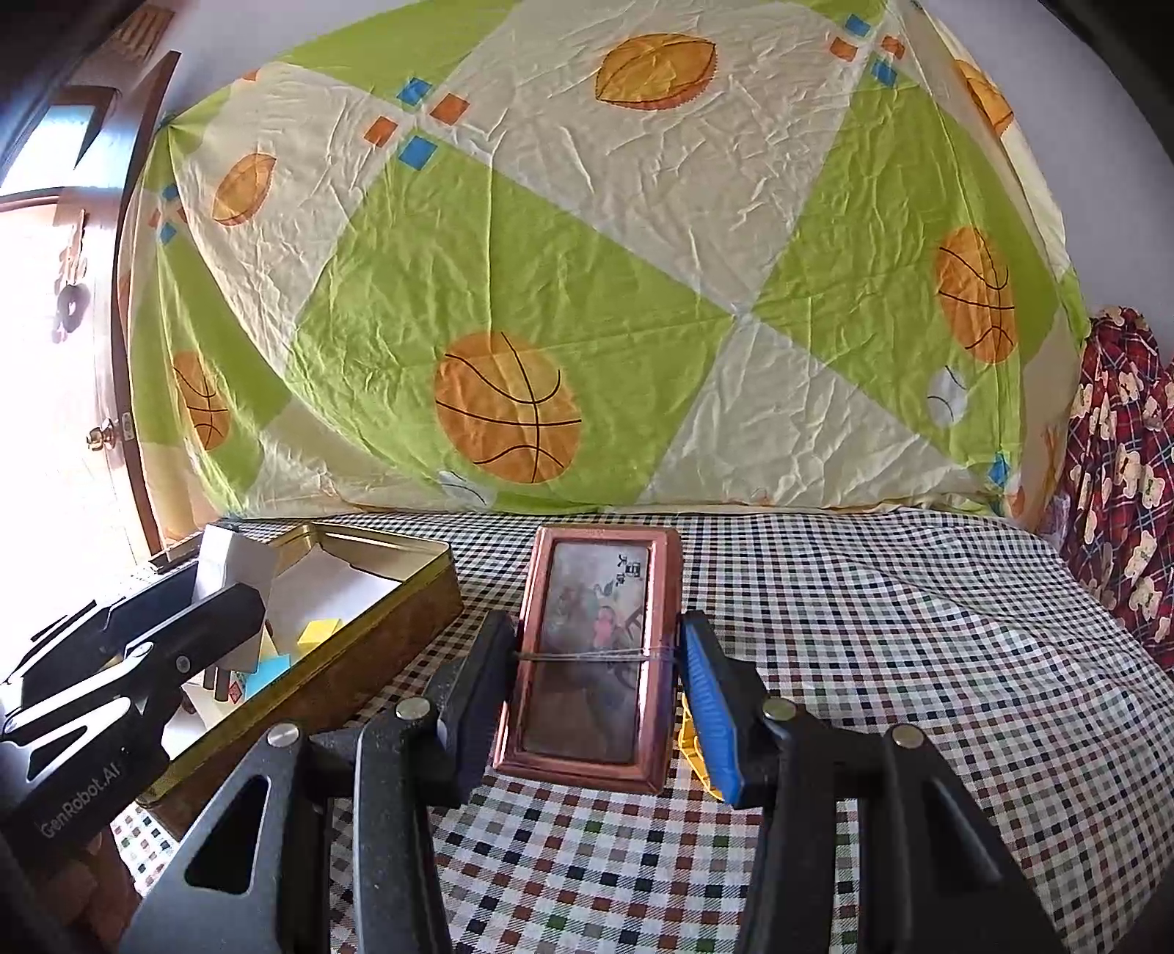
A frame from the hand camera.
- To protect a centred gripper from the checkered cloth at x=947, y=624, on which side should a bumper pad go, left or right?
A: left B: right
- B
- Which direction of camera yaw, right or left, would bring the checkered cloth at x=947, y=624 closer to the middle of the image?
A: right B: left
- A
